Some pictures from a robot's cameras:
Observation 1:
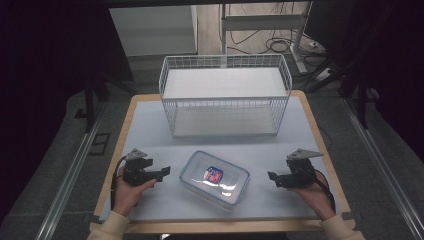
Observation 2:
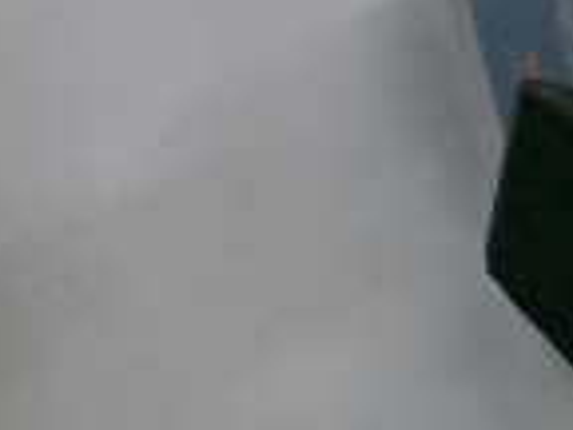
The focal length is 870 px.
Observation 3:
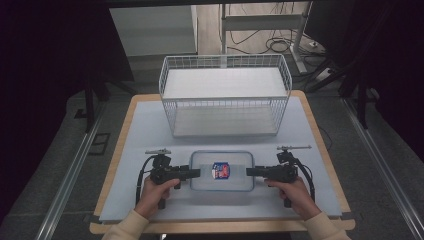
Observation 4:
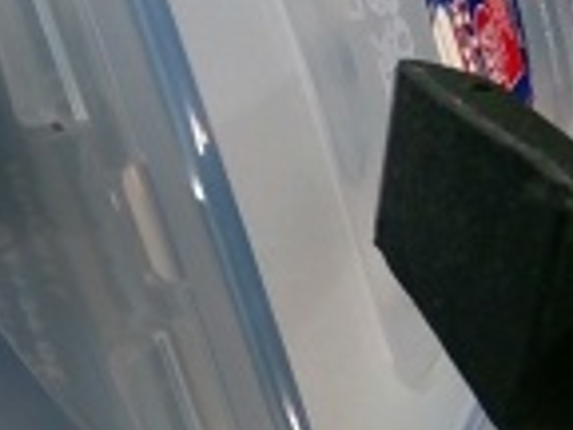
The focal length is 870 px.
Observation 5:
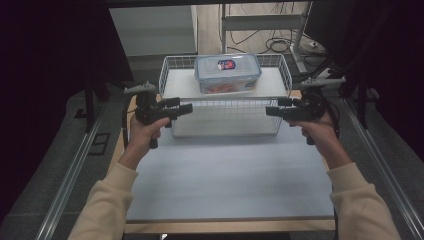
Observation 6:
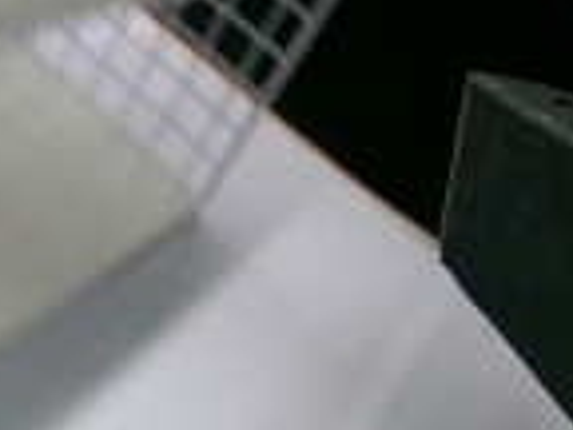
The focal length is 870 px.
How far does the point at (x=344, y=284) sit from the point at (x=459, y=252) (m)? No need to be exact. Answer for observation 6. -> 0.43 m
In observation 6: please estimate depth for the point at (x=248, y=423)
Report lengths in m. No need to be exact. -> 0.42 m
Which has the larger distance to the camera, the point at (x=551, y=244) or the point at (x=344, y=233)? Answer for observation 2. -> the point at (x=344, y=233)
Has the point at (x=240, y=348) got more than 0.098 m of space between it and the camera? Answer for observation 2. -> yes
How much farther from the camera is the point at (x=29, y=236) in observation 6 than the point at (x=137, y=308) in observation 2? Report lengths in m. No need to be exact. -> 0.27 m
